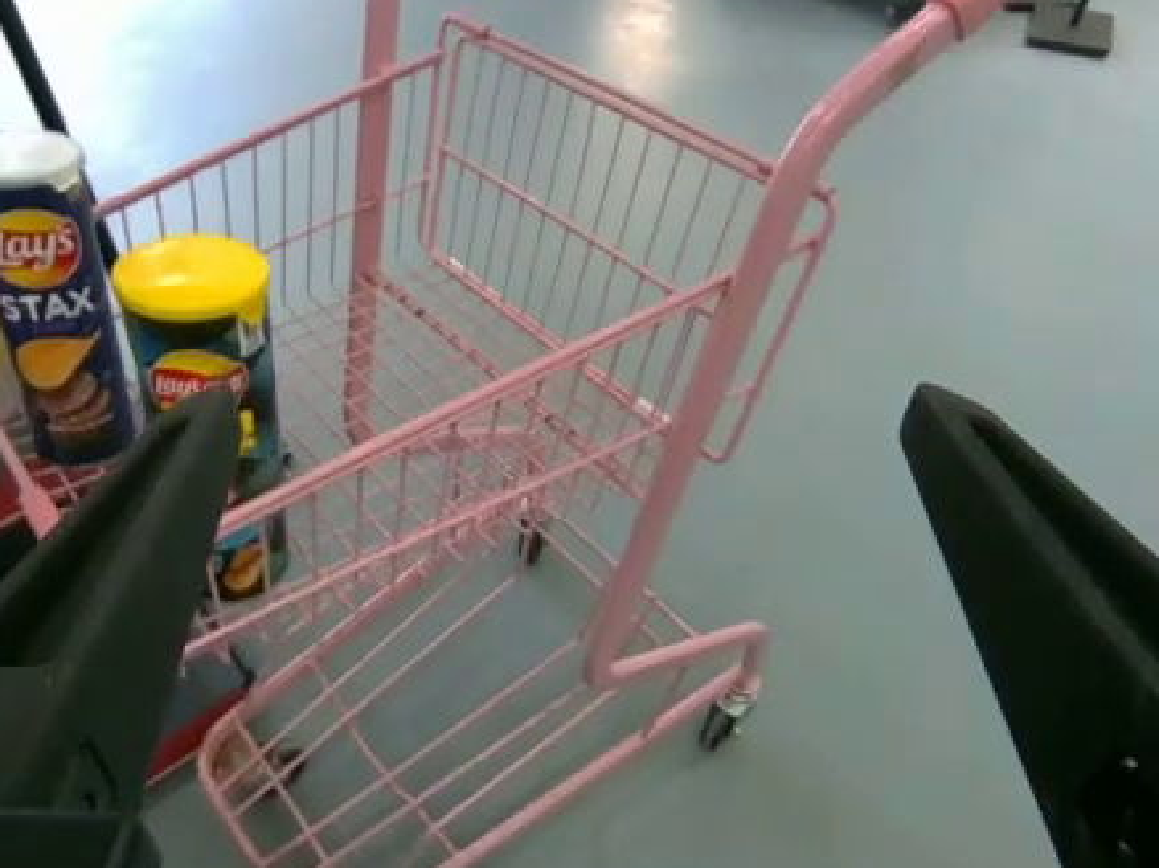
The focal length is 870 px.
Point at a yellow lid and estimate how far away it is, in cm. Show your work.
Location: (194, 276)
Endpoints: (115, 277), (268, 277)
Size in the image = 268 - 115 = 153 px
True size ≈ 6.7 cm
Depth = focal length × true size / size in the image = 870 × 6.7 / 153 = 38.1 cm
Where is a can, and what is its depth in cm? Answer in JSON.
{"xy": [17, 181], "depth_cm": 46.1}
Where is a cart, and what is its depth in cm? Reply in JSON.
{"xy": [530, 244], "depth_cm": 182.6}
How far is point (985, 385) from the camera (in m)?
1.546
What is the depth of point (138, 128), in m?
2.308
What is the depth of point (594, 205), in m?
1.913
